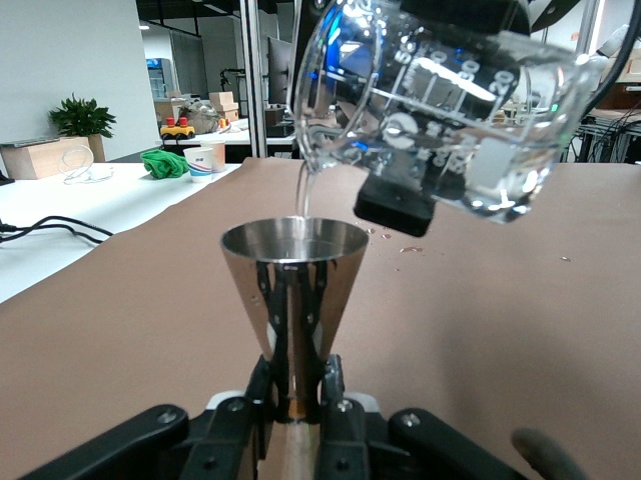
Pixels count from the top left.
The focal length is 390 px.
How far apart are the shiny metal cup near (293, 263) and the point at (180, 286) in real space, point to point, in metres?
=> 0.408 meters
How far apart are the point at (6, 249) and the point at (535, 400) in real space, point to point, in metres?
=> 0.749 meters
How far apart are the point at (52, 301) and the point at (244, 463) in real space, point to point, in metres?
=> 0.454 meters
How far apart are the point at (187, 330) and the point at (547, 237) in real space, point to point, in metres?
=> 0.533 meters
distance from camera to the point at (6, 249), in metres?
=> 0.614 meters
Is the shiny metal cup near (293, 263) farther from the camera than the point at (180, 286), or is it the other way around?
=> the point at (180, 286)
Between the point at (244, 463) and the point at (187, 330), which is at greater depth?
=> the point at (187, 330)
